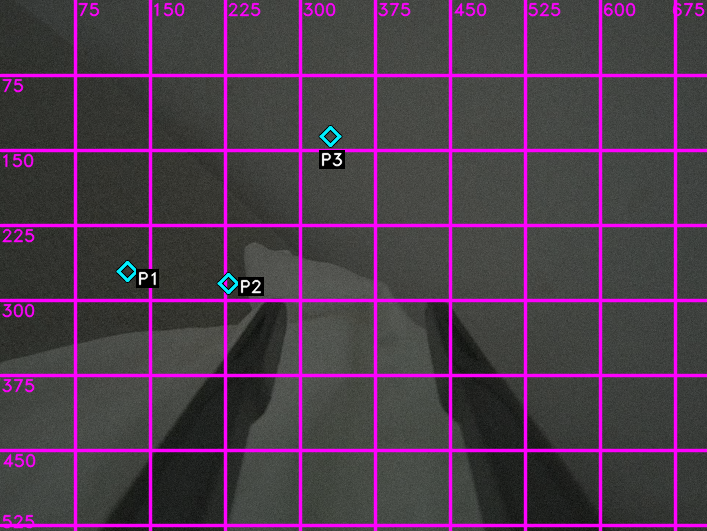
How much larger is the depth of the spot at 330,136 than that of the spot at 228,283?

3 inches

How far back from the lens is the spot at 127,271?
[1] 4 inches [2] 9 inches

[2] 9 inches

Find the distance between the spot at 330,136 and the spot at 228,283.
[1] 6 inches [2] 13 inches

[1] 6 inches

